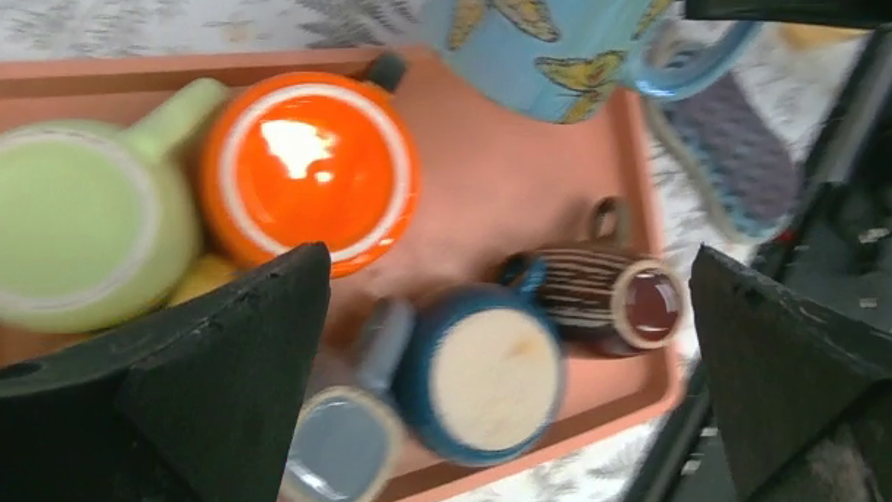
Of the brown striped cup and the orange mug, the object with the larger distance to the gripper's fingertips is the brown striped cup.
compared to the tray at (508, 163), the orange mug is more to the left in this shot.
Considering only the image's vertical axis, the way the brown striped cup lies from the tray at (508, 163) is down.
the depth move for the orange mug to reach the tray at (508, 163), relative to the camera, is farther
